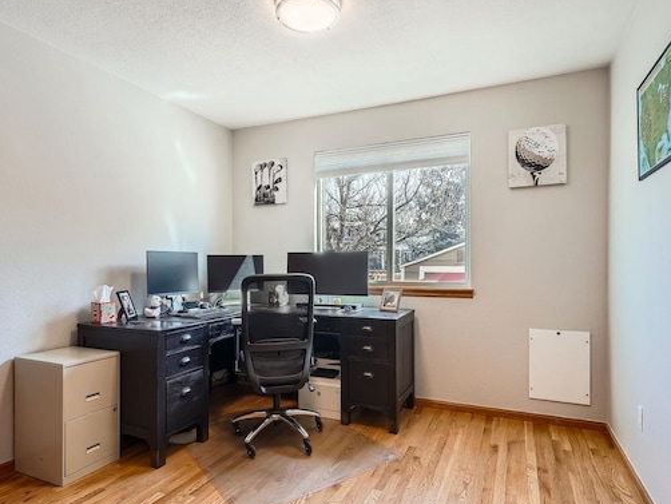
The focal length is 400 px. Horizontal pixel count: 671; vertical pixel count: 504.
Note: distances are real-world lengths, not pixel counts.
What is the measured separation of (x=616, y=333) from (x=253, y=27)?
9.63 feet

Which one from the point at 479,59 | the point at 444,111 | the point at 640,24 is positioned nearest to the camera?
the point at 640,24

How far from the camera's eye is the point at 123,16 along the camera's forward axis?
89.6 inches

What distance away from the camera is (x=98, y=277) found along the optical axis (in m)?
2.84

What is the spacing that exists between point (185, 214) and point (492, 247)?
8.64 feet

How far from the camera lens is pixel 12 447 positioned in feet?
7.62

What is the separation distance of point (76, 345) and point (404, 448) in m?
2.25

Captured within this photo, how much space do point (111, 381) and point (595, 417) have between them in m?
3.25

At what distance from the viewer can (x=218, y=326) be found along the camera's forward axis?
2.86 meters

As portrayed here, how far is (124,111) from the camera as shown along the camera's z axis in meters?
3.07

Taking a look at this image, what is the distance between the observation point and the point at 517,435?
8.95ft

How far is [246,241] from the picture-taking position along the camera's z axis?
4.17 metres

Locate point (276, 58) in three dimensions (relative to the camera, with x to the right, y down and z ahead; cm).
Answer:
(-40, -129, 273)

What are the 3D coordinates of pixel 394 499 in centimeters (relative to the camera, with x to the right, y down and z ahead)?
(30, 126, 200)

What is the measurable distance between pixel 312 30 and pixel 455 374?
2.65 m

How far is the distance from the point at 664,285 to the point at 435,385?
1.93 m

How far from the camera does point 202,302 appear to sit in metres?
3.41

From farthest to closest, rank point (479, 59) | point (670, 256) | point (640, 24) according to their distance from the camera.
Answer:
point (479, 59) > point (640, 24) > point (670, 256)

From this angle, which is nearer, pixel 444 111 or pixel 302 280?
pixel 302 280

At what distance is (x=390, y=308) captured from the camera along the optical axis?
10.7 feet

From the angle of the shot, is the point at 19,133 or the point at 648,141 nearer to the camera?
the point at 648,141

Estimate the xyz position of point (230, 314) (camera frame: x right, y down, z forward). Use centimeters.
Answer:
(-80, 48, 307)

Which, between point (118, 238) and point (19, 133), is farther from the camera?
point (118, 238)
